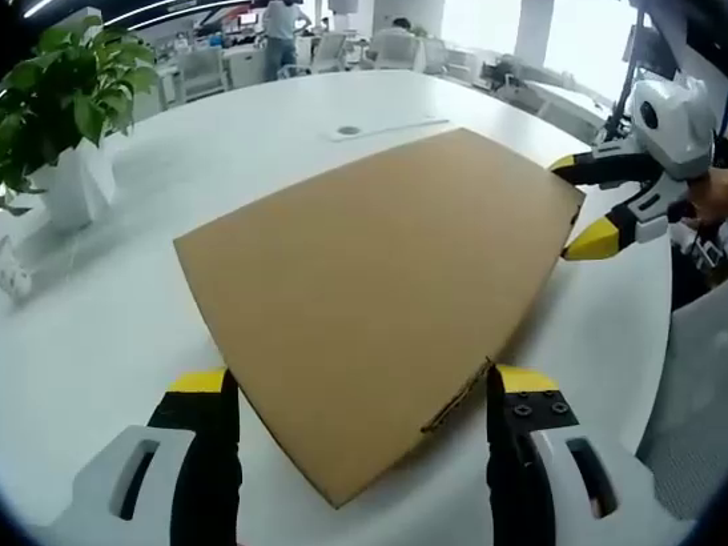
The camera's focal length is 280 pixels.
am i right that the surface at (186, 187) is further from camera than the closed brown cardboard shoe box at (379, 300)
yes
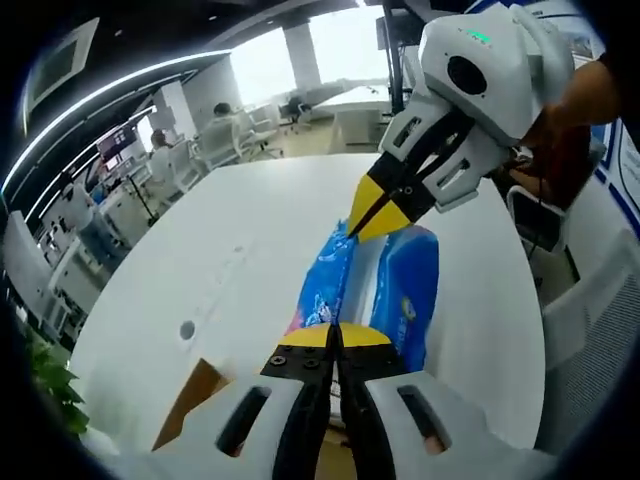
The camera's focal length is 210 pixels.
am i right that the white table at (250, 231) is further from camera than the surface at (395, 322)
yes
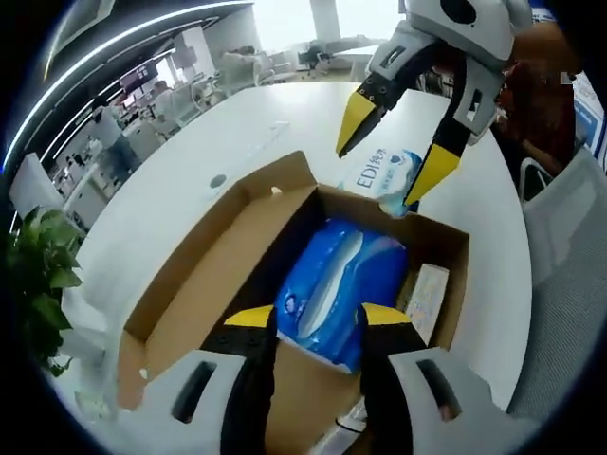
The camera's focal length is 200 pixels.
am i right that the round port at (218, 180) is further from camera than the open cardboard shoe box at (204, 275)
yes
